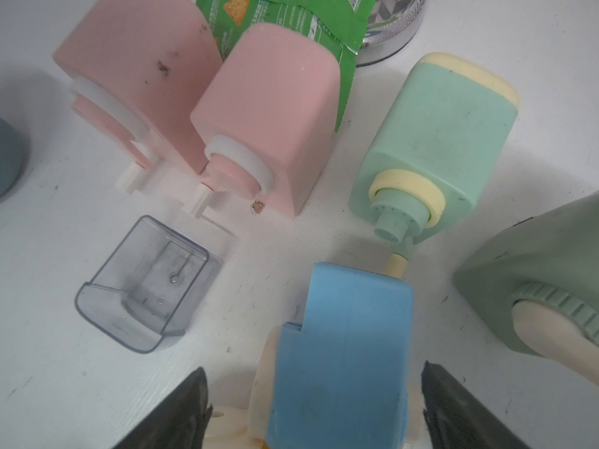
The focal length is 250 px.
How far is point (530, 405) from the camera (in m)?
0.16
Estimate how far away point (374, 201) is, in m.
0.12
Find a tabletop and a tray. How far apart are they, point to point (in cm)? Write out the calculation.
Tabletop: at (18, 370), depth ≈ 15.6 cm
Tray: at (146, 284), depth ≈ 16.9 cm
Difference across the image ≈ 8.6 cm
Depth difference = 16.9 - 15.6 = 1.3 cm
Straight-line distance = sqrt(difference across the image^2 + depth difference^2) = sqrt(8.6^2 + 1.3^2) = 8.7 cm
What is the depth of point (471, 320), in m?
0.17
